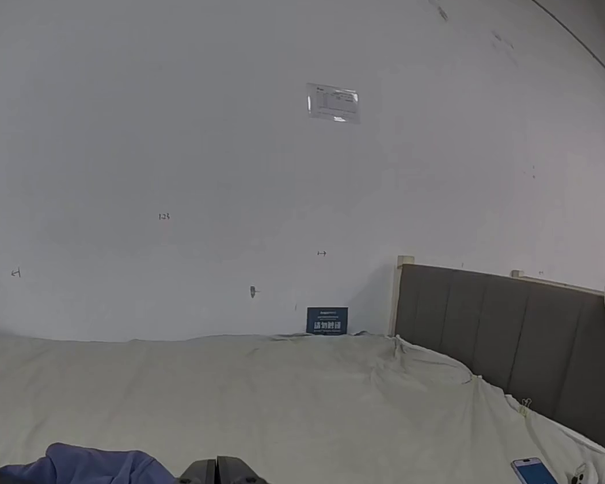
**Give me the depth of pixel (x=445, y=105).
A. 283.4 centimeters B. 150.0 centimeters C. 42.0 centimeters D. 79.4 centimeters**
B

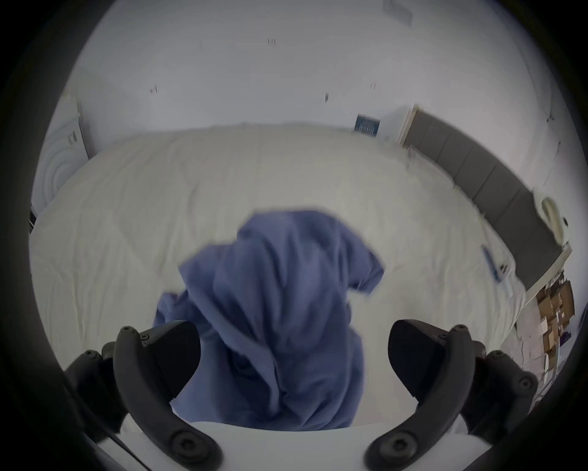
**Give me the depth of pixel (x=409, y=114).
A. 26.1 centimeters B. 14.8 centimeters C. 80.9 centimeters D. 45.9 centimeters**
C

